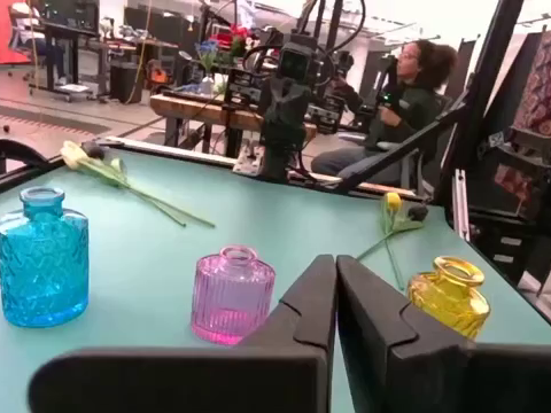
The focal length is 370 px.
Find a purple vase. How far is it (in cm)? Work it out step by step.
Position in the image: (234, 279)
Opposite edges: (195, 290), (270, 299)
Apparent span = √((270 - 195)² + (299 - 290)²) = 76 px
Real span ≈ 6.6 cm
Distance from the camera = focal length · real span / apparent span = 370 · 6.6 / 76 = 32.1 cm
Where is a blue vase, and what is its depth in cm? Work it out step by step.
Position in the image: (40, 231)
Opposite edges: (41, 187), (41, 326)
Apparent span = 326 - 187 = 139 px
Real span ≈ 11.7 cm
Distance from the camera = focal length · real span / apparent span = 370 · 11.7 / 139 = 31.1 cm
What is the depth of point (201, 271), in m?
0.318
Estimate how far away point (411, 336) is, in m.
0.061
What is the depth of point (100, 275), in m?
0.390
